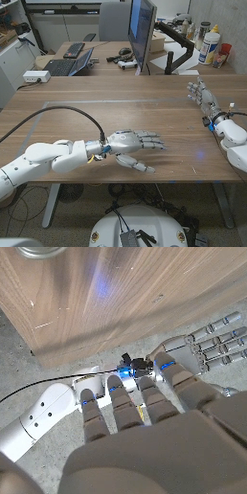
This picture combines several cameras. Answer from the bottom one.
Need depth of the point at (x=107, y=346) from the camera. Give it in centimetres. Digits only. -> 82.4
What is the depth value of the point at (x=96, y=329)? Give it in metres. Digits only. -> 0.478
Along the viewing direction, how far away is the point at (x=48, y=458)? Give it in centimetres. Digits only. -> 77.5
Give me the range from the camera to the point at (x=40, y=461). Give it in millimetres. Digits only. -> 767
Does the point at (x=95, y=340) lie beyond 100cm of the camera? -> Nope
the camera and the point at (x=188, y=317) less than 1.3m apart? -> Yep
